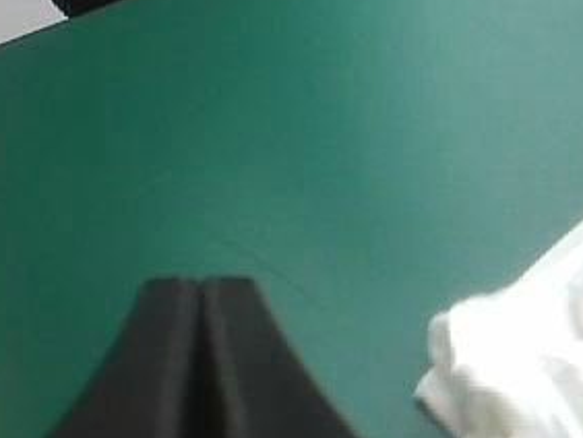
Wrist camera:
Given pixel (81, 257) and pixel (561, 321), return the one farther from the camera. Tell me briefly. The farther one is pixel (81, 257).
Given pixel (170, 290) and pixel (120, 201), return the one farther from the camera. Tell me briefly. The farther one is pixel (120, 201).
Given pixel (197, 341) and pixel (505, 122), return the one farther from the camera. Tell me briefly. The farther one is pixel (505, 122).
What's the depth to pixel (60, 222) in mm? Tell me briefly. The depth is 665 millimetres.
